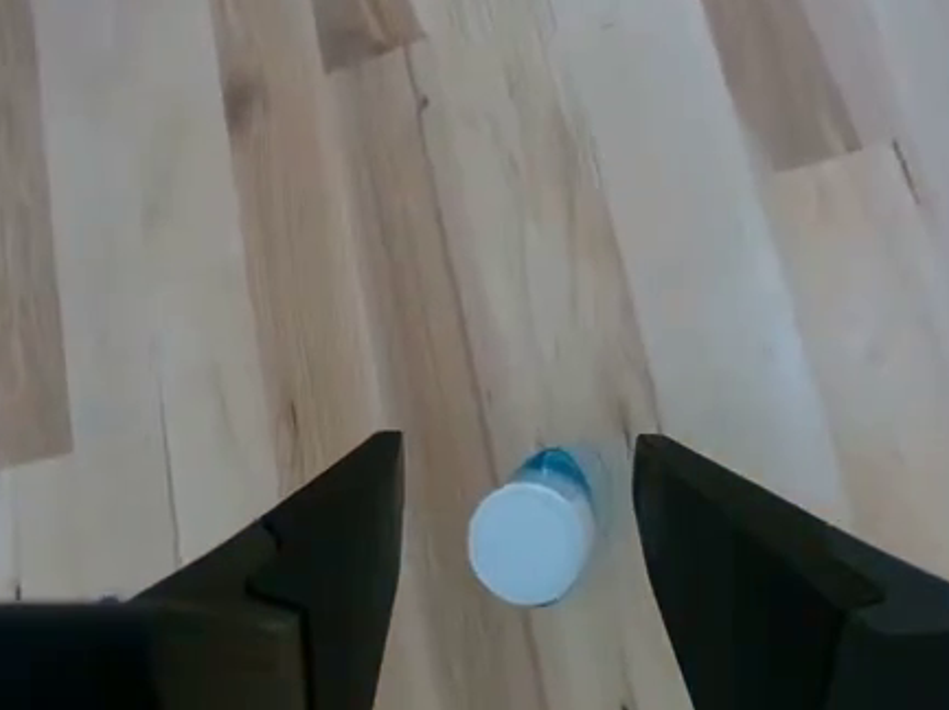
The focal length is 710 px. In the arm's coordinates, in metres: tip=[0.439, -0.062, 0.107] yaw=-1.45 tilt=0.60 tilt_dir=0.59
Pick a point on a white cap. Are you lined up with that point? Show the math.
White cap: pixel (531, 522)
Going straight down, the gripper lands at: (558, 461)
Gap right in the image ≈ -0.003 m
Gap up in the image ≈ -0.011 m
Image right, in the arm's axes = (cos(yaw), sin(yaw)) = (cos(-1.45), sin(-1.45)) = (0.121, -0.993)
Image up, in the arm's axes = (-sin(yaw), cos(yaw)) = (0.993, 0.121)
Move = gap right × image right + gap up × image up = -0.003 × (0.121, -0.993) + (-0.011) × (0.993, 0.121) = (-0.011, 0.002) m
New position = tip + move = (0.439, -0.062) + (-0.011, 0.002) = (0.428, -0.060) m
Length of the move = √((-0.011)² + 0.002²) = 0.011 m
Lined up (within 0.02 m)? 0.011 < 0.02, so yes
